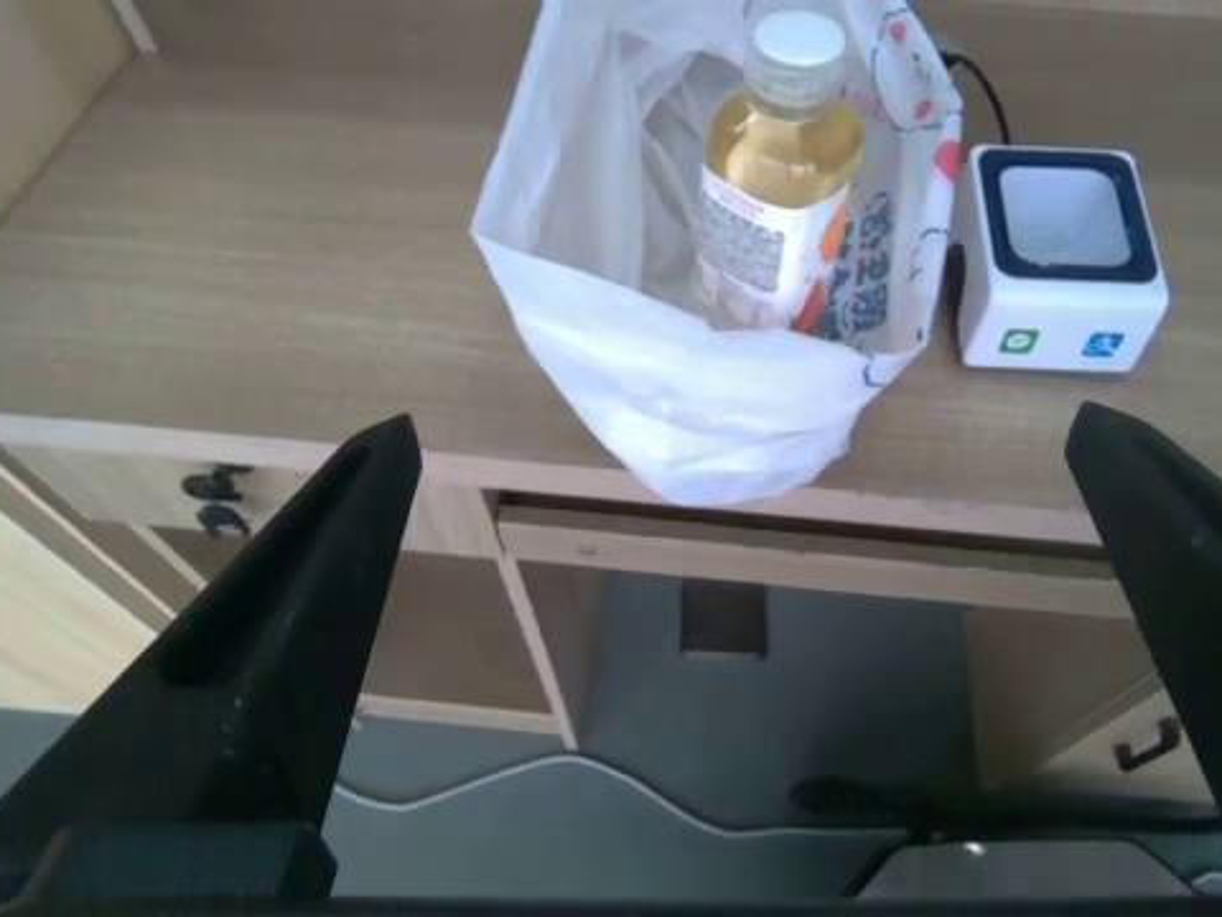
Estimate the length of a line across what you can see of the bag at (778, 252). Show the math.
Physical size ≈ 21.1 cm
Endpoints: (482, 252), (943, 252)
Size in pixels = 943 − 482 = 461 px
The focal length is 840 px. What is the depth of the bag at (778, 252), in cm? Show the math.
Distance = focal length × physical size / size in pixels = 840 × 21.1 / 461 = 38.4 cm
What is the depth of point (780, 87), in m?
0.314
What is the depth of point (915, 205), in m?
0.407
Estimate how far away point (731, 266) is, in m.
0.383
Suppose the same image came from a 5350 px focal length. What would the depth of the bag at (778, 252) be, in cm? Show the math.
Distance = focal length × physical size / size in pixels = 5350 × 21.1 / 461 = 244.9 cm
